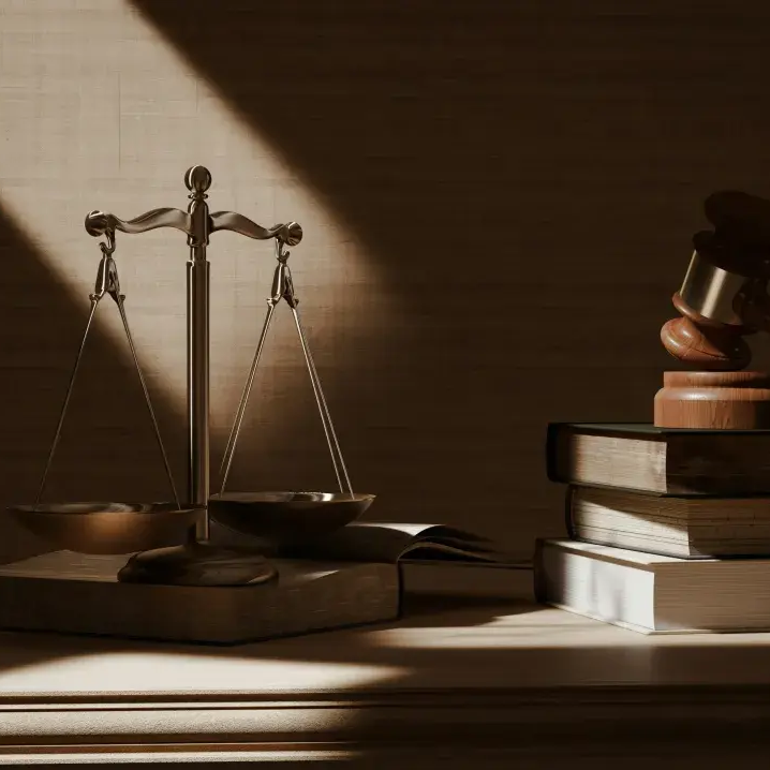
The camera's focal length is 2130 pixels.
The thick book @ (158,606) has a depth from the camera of 1.19 metres.
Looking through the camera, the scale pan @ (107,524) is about 1.21 metres away.
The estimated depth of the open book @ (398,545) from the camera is 1.33 metres.
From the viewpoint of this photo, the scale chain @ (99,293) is 1.26 metres away.
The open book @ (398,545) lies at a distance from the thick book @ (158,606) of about 0.20 metres.
